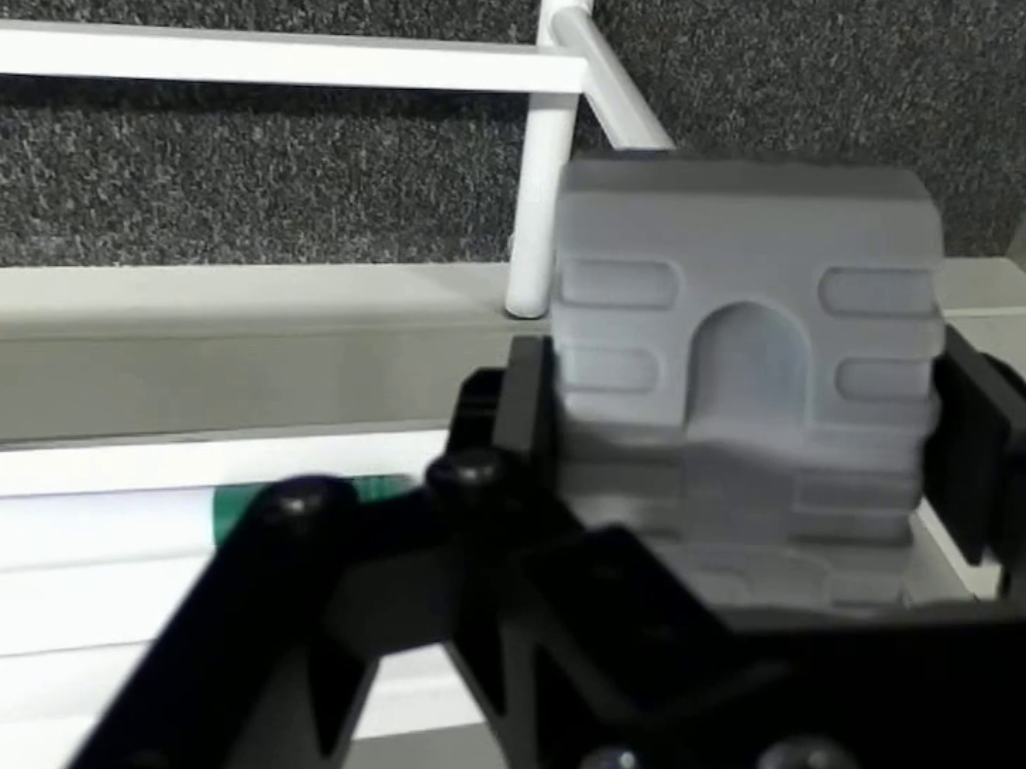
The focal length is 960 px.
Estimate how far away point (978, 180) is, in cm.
107.0
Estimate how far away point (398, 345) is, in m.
0.879
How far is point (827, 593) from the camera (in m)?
0.160
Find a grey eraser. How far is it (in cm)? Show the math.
Position in the image: (749, 358)
Edges: (560, 372), (933, 391)
Span in pixels = sqrt((933 - 560)^2 + (391 - 372)^2) = 373 px
Real span: about 6.0 cm
Distance from the camera = focal length * real span / span in pixels = 960 * 6.0 / 373 = 15.4 cm
